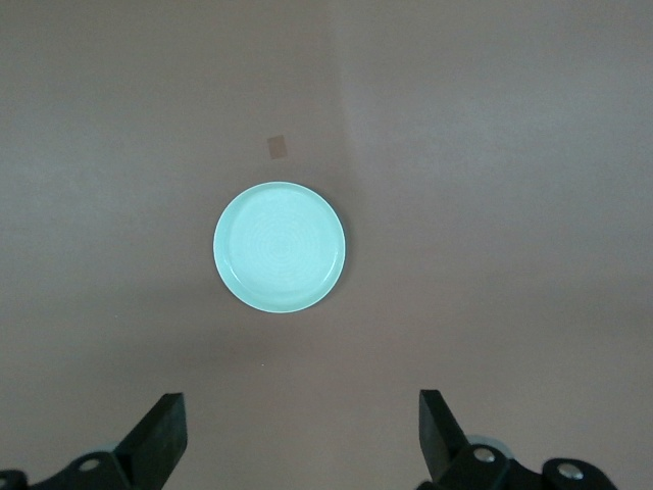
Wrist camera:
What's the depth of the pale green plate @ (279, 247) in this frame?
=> ~56.5cm
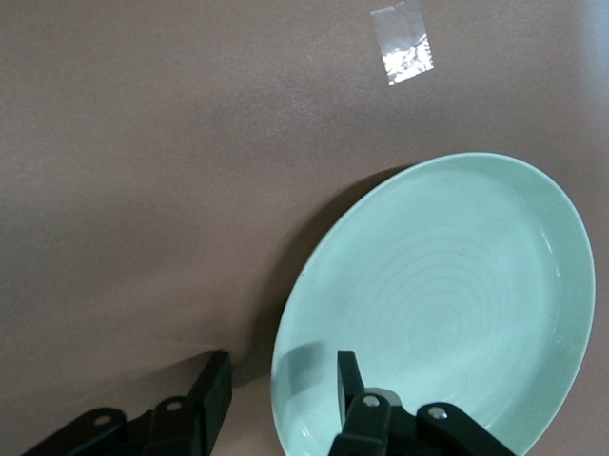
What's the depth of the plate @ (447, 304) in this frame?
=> ~18.4cm
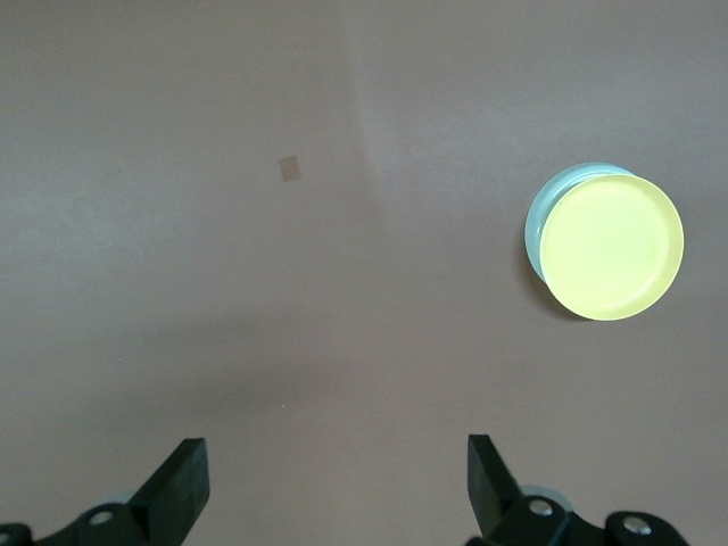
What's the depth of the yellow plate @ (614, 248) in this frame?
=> ~56.6cm
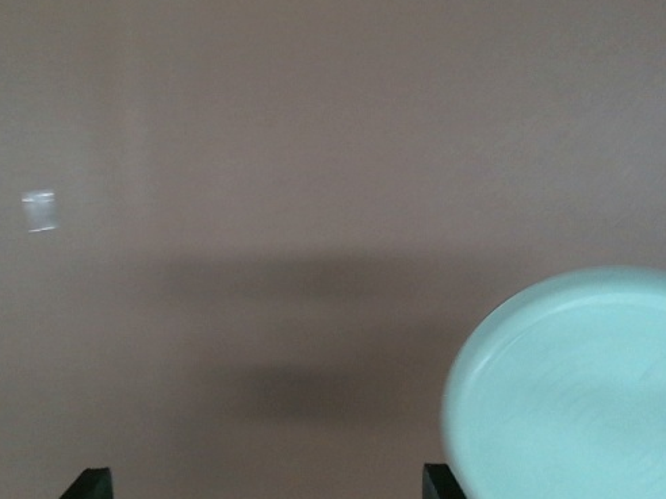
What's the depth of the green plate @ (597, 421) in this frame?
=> ~29.4cm
